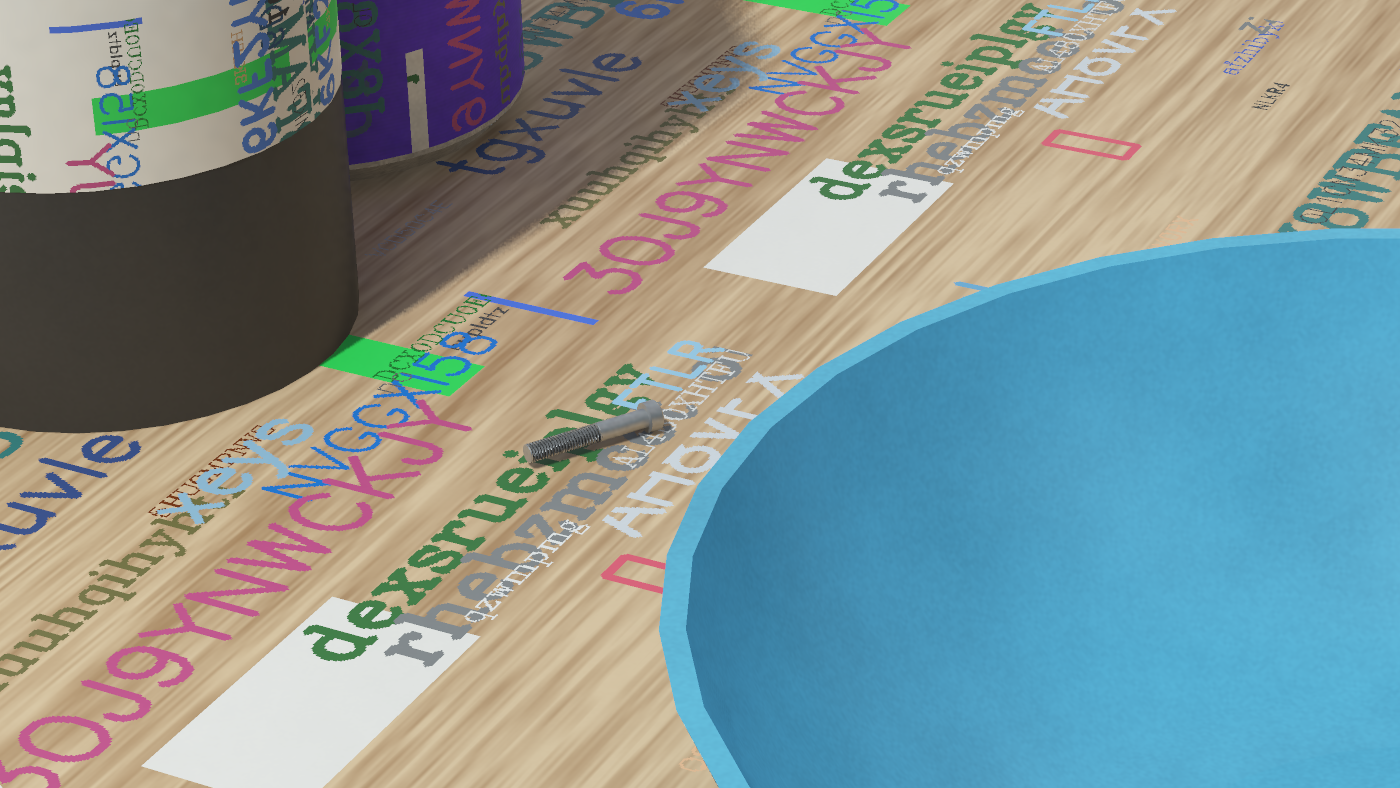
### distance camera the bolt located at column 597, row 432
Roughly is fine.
54 cm.

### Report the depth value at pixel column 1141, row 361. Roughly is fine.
48 cm.

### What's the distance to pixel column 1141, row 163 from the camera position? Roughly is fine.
63 cm.

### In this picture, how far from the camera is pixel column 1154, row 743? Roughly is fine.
46 cm.

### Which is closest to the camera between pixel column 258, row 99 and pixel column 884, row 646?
Pixel column 884, row 646.

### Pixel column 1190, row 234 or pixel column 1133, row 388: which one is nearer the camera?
Pixel column 1133, row 388.

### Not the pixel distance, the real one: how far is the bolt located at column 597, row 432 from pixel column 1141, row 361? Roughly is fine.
9 cm.

